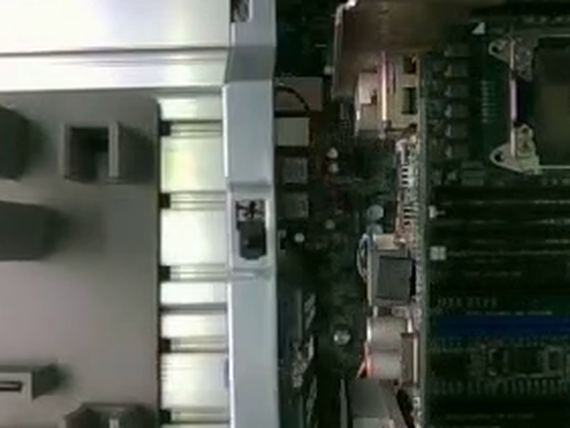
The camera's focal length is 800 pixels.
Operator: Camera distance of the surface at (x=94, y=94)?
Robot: 17.4in.
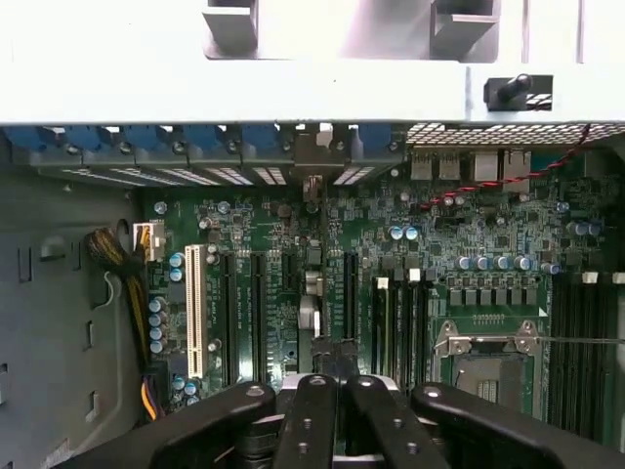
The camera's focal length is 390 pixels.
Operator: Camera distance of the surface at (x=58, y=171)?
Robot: 6.1in.
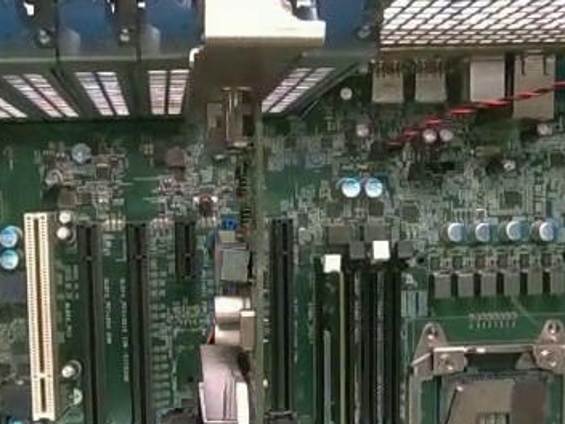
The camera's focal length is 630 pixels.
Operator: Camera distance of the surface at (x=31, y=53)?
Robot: 6.0in.
